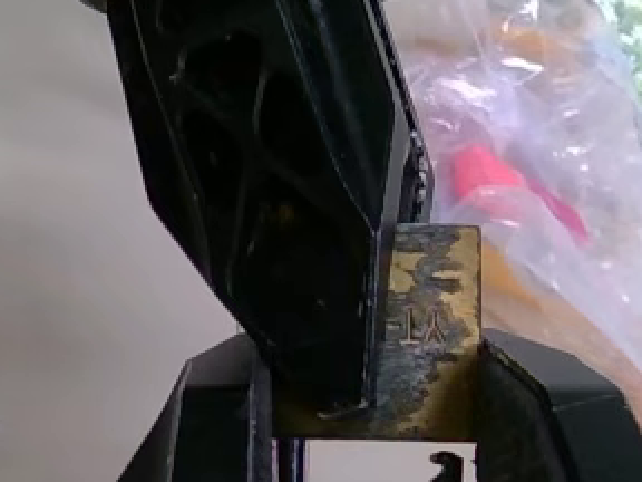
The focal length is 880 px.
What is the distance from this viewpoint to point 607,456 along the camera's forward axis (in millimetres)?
71

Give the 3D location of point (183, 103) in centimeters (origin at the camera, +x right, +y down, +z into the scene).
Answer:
(-1.5, -1.5, 9.5)

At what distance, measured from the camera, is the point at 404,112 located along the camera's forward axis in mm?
105

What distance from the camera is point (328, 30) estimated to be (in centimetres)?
9.3

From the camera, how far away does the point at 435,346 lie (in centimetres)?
9.7

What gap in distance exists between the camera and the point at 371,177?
94mm

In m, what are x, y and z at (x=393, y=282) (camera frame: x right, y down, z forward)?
(0.008, 0.005, 0.097)

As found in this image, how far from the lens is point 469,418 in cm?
9.5

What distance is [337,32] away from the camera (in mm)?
93

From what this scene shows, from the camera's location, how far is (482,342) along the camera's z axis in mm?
97

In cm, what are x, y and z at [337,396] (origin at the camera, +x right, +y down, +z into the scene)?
(0.2, 1.6, 9.0)

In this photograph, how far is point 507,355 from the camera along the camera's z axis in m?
0.091
